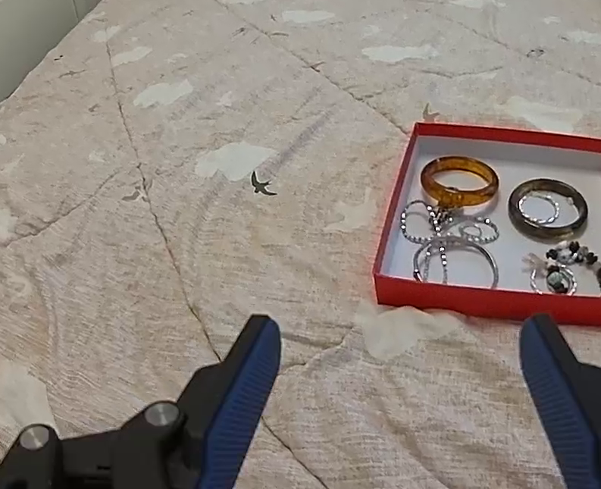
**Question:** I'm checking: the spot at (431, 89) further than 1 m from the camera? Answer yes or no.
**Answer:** no

